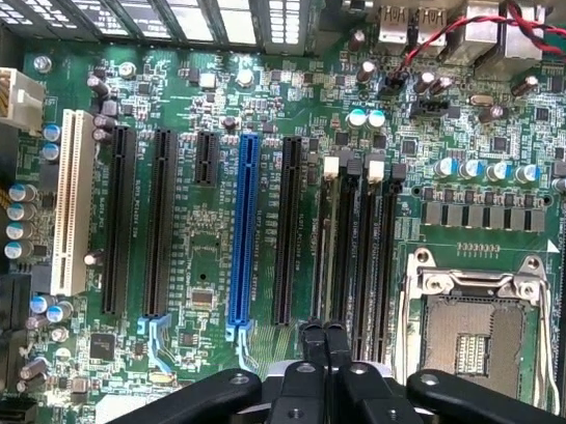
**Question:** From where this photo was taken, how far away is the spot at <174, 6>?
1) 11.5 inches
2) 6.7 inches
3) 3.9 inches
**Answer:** 2

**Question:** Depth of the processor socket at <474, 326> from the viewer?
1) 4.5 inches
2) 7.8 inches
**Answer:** 2

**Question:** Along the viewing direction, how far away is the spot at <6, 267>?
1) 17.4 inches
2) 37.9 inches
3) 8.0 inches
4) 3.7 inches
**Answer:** 3

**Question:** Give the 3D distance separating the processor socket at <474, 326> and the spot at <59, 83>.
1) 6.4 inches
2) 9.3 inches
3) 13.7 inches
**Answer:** 2

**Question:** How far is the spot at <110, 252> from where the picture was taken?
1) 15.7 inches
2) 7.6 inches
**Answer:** 2

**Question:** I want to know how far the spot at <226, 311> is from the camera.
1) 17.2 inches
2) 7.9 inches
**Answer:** 2

